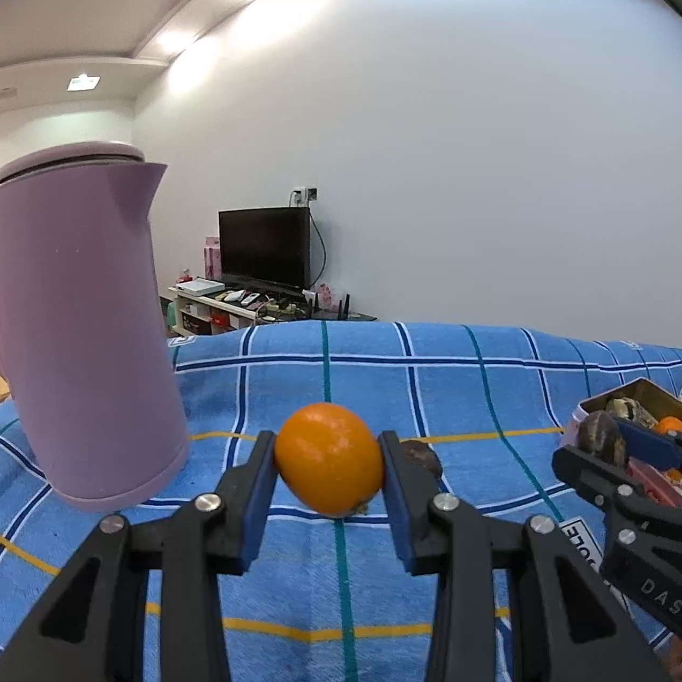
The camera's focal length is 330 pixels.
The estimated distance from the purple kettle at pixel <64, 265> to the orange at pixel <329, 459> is 6.3 in.
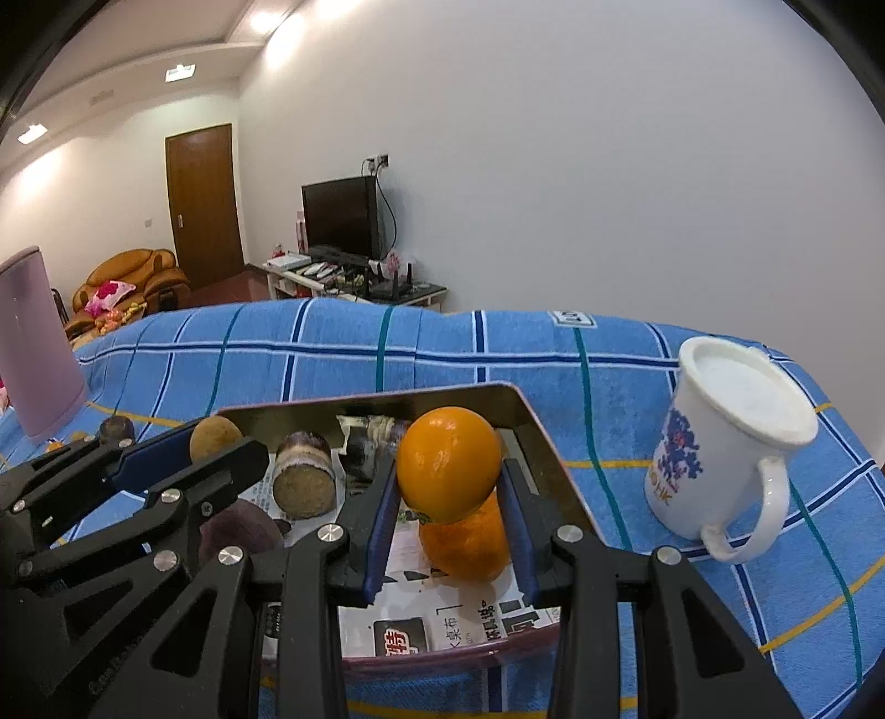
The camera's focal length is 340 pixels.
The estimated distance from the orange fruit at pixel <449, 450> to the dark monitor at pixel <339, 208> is 75.7 in.
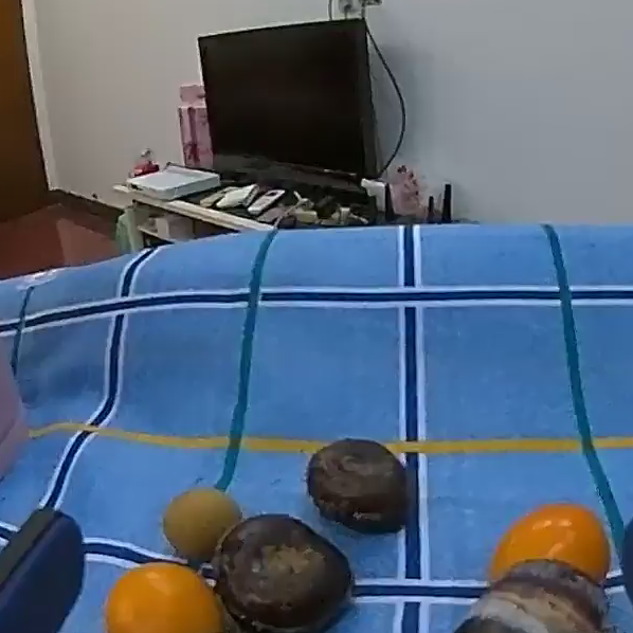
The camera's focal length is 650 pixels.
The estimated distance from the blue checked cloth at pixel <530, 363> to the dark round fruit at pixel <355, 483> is 4.6 in.
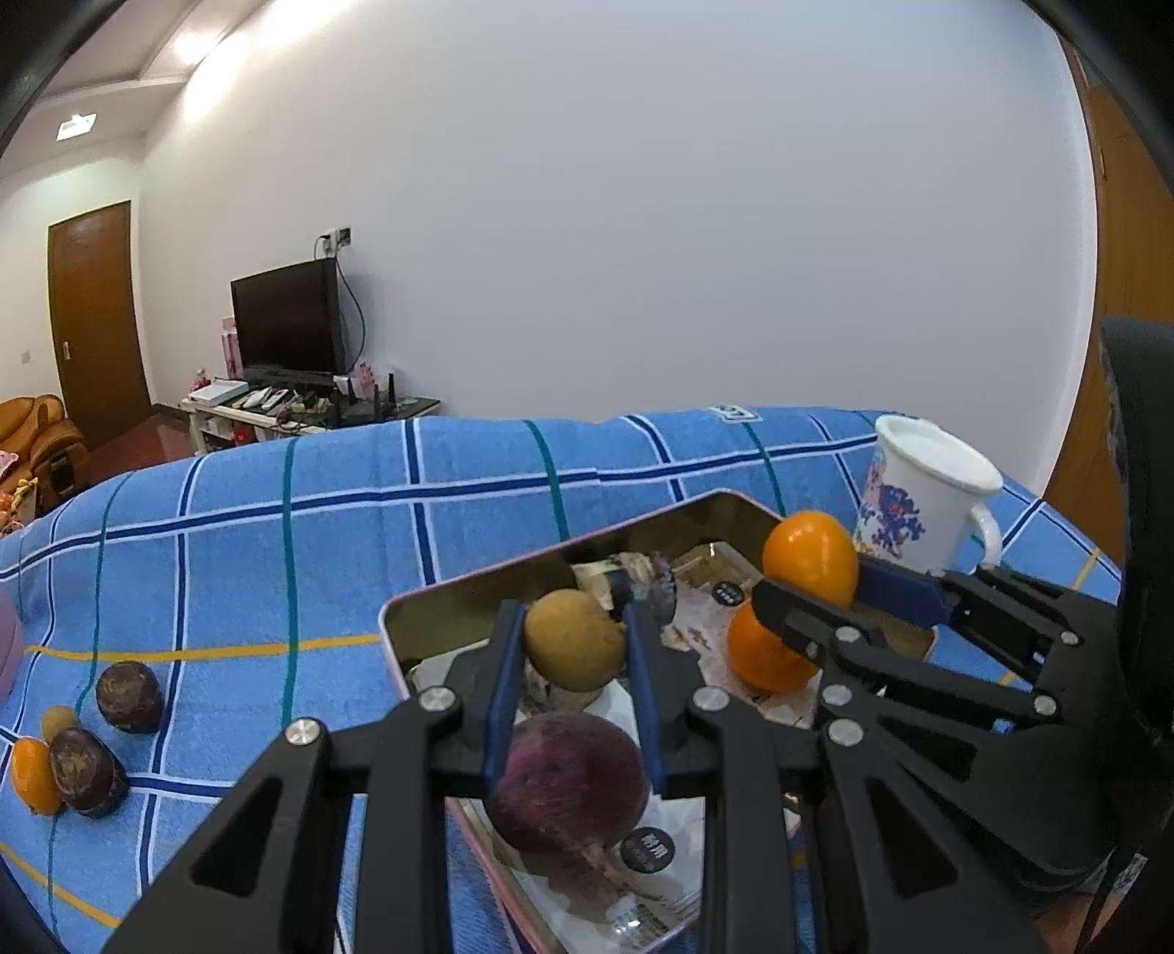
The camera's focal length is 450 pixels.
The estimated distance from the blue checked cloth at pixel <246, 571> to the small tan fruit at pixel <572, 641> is 8.1 in.
